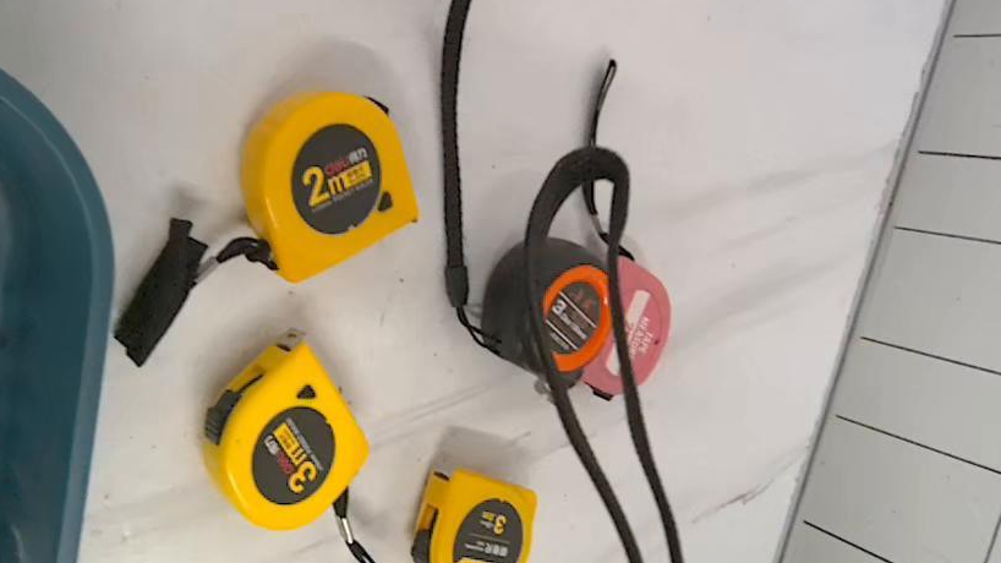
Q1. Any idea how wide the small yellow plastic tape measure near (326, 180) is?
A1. Roughly 6.0cm

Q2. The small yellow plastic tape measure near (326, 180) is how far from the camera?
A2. Roughly 28.1cm

